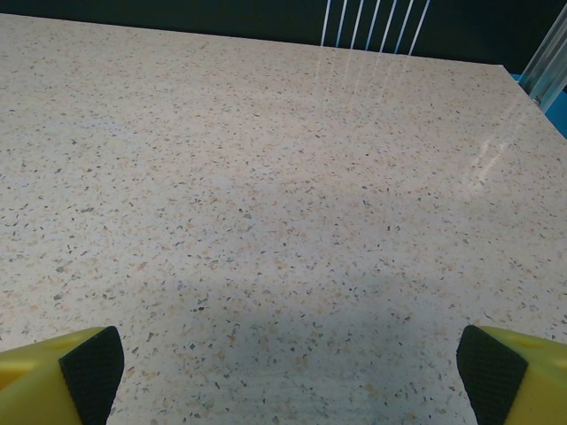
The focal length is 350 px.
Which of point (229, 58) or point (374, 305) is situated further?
point (229, 58)

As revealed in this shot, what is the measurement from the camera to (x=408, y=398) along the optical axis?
0.16 meters

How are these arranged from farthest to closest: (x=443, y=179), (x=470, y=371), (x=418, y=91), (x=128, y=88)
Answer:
(x=418, y=91) > (x=128, y=88) > (x=443, y=179) > (x=470, y=371)

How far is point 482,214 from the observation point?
0.25 m

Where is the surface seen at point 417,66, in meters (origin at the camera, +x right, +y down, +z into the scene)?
(0.157, -0.176, 0.406)

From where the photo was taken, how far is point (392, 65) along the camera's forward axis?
403 millimetres

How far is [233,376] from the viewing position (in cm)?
16.2

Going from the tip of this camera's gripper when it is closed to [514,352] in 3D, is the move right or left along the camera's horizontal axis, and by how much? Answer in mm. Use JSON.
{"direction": "right", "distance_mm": 47}

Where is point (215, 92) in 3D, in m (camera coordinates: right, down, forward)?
(-0.065, -0.116, 0.325)

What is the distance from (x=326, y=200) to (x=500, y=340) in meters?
0.17

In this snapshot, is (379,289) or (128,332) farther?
(379,289)

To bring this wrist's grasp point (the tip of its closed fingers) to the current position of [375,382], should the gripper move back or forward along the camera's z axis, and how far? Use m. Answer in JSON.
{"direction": "forward", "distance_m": 0.074}

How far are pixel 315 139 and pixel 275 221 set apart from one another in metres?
0.10

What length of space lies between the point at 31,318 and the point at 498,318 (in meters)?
0.25

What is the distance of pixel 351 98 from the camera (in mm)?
342

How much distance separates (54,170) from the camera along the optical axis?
0.24 metres

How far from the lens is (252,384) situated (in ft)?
0.53

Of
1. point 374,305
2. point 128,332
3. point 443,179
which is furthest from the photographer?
point 443,179

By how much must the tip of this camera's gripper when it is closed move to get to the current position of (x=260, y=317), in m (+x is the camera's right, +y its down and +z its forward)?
(-0.014, 0.019, 0.090)

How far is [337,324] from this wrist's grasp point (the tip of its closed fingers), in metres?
0.10

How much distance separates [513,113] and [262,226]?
30.4 cm

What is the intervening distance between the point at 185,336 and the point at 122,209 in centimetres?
9.8

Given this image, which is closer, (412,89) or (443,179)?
(443,179)

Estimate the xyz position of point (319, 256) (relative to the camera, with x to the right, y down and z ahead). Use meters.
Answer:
(0.021, 0.025, 0.213)

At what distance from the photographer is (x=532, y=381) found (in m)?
0.07

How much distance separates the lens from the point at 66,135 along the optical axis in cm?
26.4

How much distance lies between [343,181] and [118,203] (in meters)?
0.16
